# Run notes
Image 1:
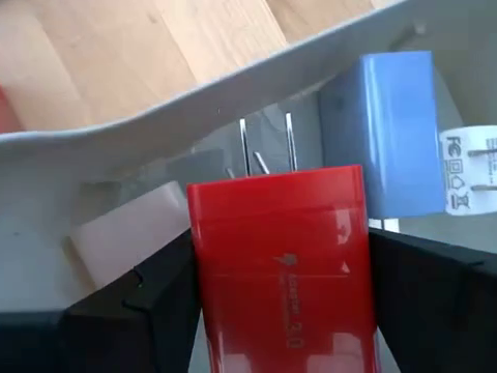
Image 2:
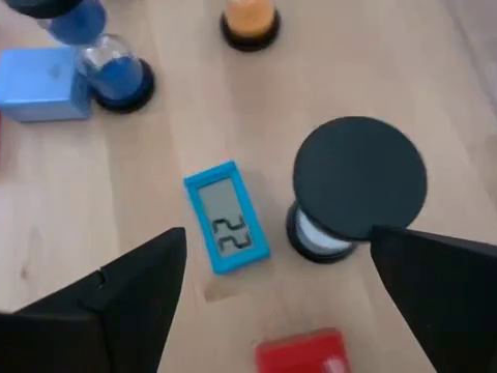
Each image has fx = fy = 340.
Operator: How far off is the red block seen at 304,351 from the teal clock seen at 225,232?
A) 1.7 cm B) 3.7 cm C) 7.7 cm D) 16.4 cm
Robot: C)
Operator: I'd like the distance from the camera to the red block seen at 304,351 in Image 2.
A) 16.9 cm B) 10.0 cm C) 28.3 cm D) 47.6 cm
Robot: A)
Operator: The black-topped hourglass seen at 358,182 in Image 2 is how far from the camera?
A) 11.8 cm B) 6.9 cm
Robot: A)
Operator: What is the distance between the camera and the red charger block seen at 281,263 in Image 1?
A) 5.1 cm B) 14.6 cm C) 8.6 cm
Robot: C)
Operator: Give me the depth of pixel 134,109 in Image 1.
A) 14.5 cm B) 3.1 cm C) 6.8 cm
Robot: A)
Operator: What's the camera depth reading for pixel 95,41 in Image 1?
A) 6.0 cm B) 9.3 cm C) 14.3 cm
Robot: C)
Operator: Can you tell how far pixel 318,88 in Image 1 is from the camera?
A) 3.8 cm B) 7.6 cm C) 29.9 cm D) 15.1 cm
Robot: D)
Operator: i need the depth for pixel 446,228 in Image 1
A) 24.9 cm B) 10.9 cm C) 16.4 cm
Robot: C)
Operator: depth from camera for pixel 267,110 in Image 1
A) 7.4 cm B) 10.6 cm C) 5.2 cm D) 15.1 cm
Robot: D)
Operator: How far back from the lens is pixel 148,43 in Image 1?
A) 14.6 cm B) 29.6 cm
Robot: A)
